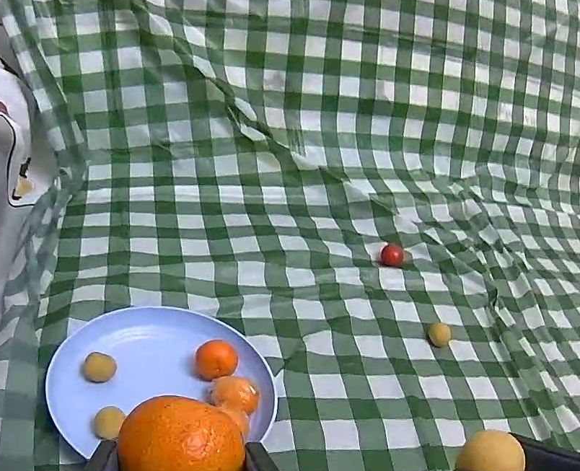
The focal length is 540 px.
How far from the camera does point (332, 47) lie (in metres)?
0.789

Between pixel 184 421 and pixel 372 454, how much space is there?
1.178ft

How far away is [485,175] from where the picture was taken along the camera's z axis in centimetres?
92.1

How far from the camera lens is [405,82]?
0.839 m

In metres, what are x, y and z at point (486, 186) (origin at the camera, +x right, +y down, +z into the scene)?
(0.351, -0.095, 0.910)

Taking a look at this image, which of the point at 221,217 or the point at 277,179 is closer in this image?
the point at 221,217

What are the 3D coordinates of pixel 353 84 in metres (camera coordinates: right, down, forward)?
(0.104, -0.238, 0.819)

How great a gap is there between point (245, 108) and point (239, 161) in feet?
0.255

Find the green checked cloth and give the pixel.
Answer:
(344, 132)

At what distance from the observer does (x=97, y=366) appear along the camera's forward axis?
42.8 centimetres

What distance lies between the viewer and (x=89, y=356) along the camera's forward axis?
430 millimetres

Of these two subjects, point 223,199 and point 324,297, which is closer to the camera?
point 324,297

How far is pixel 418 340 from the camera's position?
23.06 inches

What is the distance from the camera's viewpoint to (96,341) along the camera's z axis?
0.461m

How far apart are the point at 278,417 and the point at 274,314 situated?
0.139 meters

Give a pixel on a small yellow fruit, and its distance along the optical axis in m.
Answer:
[439,334], 0.582 m

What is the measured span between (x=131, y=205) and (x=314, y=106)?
0.322m

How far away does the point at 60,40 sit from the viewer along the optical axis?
663 millimetres

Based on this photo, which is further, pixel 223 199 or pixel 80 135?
pixel 223 199

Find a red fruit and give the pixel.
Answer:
[392,254]

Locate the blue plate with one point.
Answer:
(142, 341)
